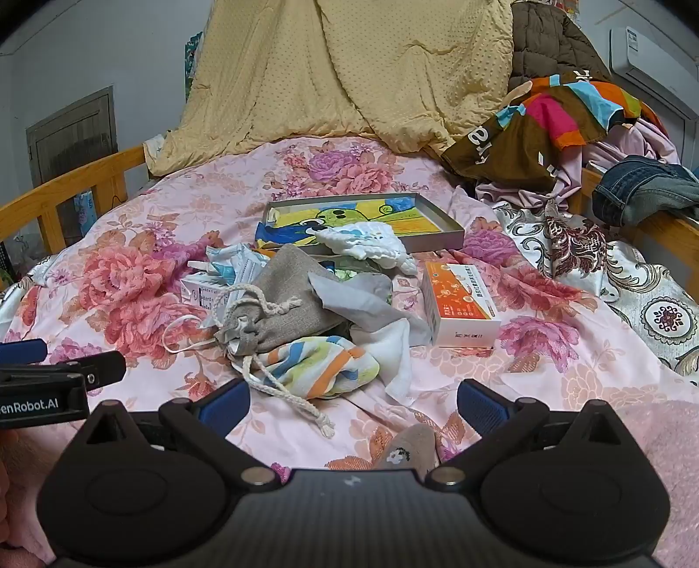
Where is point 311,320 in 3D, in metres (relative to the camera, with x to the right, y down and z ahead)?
(-0.037, 0.015, 0.286)

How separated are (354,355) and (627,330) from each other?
0.337 m

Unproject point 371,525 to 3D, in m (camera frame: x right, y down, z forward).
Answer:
(0.003, 0.035, 0.043)

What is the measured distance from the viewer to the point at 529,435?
0.223 ft

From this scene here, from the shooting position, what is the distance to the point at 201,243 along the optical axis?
0.490 metres

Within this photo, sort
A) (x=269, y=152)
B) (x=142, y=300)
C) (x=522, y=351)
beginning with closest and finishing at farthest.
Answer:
(x=522, y=351)
(x=142, y=300)
(x=269, y=152)

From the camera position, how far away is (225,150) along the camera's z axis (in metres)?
0.839

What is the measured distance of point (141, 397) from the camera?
236 millimetres

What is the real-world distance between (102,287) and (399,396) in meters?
0.395

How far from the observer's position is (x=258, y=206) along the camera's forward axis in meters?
0.680

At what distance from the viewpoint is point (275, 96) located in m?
0.867

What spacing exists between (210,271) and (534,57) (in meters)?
0.994

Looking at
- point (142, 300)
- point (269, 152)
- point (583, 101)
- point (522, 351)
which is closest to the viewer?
point (522, 351)

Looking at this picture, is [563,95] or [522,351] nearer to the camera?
[522,351]

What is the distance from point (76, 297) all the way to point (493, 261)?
2.001ft

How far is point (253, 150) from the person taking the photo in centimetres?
84.1

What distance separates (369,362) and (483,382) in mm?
129

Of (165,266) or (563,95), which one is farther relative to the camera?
(563,95)

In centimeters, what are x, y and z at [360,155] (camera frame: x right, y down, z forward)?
(1.7, -40.9, 83.0)

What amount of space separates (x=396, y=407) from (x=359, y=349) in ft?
0.206

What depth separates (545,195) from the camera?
0.571 m

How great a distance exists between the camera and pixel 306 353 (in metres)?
0.266
